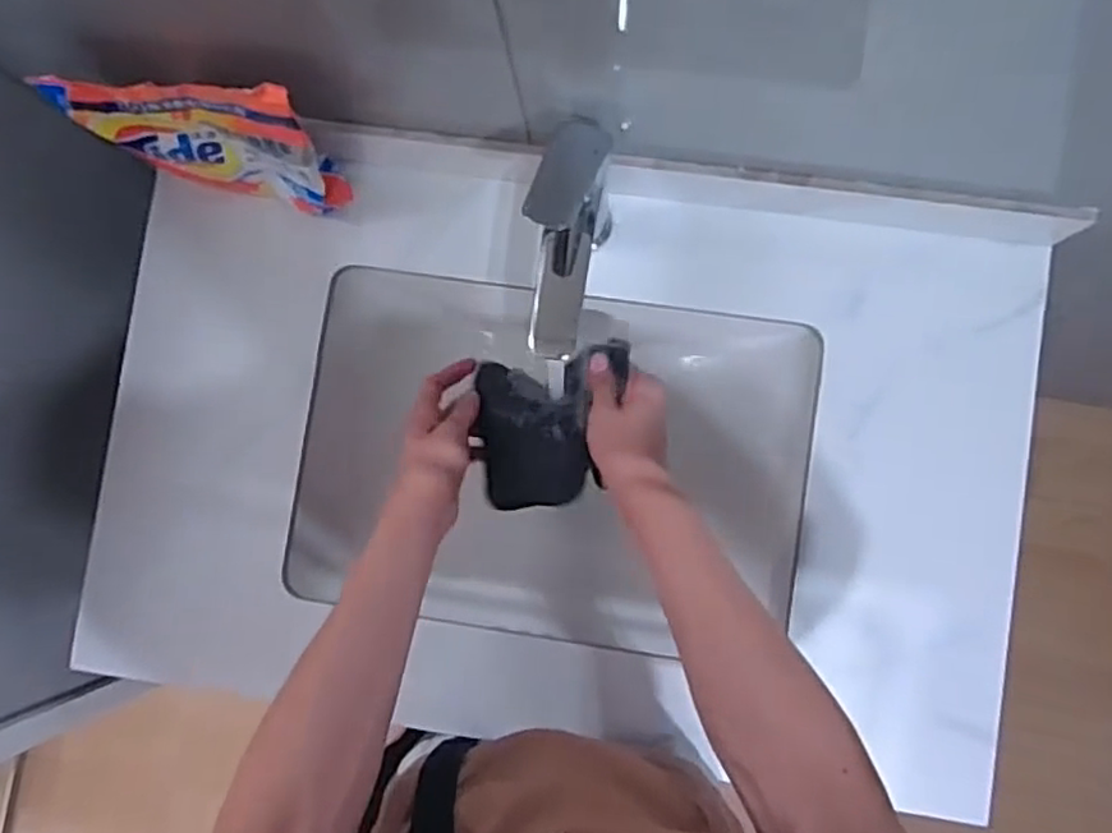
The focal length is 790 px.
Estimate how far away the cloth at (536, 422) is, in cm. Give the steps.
Opposite edges: (627, 342), (495, 508)
Actual size ≈ 17.7 cm
Apparent size = √((627 - 495)² + (508 - 342)²) = 212 px
Distance = focal length × actual size / apparent size = 790 × 17.7 / 212 = 66.0 cm
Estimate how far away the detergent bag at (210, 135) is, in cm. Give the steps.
Opposite edges: (27, 81), (335, 167)
Actual size ≈ 25.3 cm
Apparent size = √((335 - 27)² + (167 - 81)²) = 320 px
Distance = focal length × actual size / apparent size = 790 × 25.3 / 320 = 62.5 cm
